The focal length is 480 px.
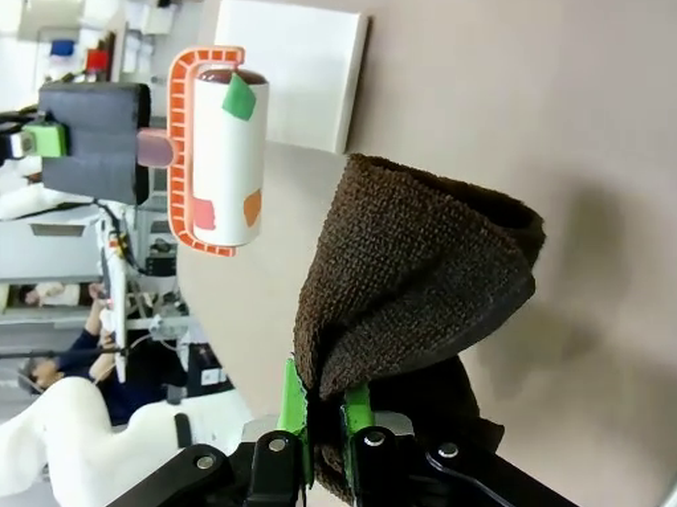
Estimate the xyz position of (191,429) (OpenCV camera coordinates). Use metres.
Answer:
(-0.218, 0.267, 0.676)

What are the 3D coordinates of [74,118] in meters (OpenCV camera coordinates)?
(-0.182, -0.094, 0.294)

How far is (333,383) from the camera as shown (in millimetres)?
122

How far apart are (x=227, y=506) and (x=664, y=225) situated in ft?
0.611

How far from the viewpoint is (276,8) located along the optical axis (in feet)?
1.093

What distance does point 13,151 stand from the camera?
29.3 centimetres

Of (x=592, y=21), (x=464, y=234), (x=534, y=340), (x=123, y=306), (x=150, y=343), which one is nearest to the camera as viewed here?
(x=464, y=234)

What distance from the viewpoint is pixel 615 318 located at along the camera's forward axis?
0.189 metres

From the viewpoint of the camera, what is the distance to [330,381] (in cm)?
12.2

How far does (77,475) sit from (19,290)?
5.310 meters

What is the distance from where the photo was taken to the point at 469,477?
86 millimetres

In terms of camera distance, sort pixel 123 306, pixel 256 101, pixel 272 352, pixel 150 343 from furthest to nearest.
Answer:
pixel 150 343 > pixel 123 306 > pixel 272 352 > pixel 256 101

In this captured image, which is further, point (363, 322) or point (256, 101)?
point (256, 101)

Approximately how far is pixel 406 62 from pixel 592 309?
195mm

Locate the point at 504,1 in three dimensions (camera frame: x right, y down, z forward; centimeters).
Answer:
(9.2, -13.5, 22.9)

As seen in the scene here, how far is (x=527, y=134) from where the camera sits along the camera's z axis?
0.227 meters

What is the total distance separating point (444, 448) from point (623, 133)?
16.3 centimetres

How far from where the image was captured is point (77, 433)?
59.4 centimetres

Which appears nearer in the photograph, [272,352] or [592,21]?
[592,21]

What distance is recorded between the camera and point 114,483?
0.569m

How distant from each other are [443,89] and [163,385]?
7.917 ft

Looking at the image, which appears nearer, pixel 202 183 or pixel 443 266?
pixel 443 266

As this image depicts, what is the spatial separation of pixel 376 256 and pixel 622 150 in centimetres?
13.8
